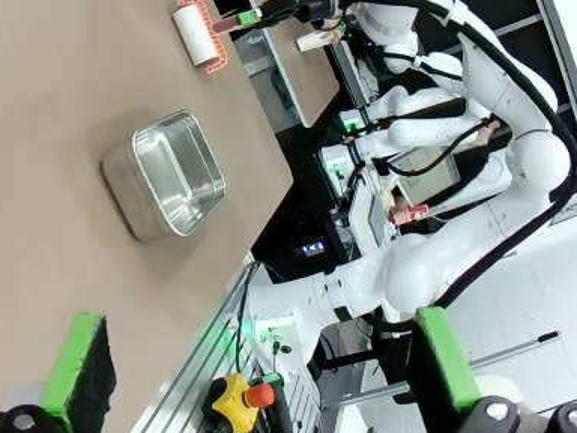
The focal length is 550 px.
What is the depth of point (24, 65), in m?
0.514
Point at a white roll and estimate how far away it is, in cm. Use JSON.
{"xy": [190, 21], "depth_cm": 90.8}
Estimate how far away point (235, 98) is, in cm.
105.3
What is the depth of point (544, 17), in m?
4.066
